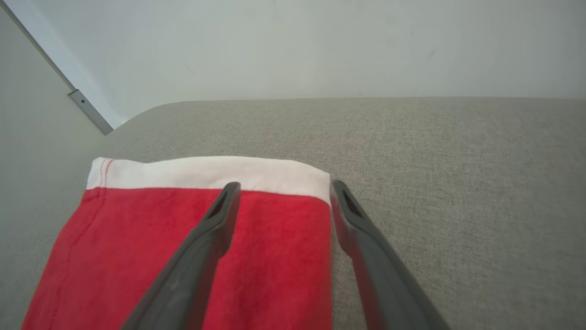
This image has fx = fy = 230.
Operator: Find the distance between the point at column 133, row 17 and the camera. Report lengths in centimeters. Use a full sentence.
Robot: The estimated depth of the point at column 133, row 17 from the camera is 53.2 cm.
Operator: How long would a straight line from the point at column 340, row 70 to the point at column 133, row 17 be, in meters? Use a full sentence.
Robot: A straight line from the point at column 340, row 70 to the point at column 133, row 17 would be 0.524 m long.
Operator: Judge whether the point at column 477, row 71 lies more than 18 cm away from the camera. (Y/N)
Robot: Y
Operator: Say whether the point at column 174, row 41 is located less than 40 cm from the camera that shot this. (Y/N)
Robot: N
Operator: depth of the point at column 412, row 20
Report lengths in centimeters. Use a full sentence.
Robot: The point at column 412, row 20 appears at a camera distance of 32.6 cm.
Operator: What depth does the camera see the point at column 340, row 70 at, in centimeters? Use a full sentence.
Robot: Along the camera's viewing axis, the point at column 340, row 70 is 42.0 cm out.
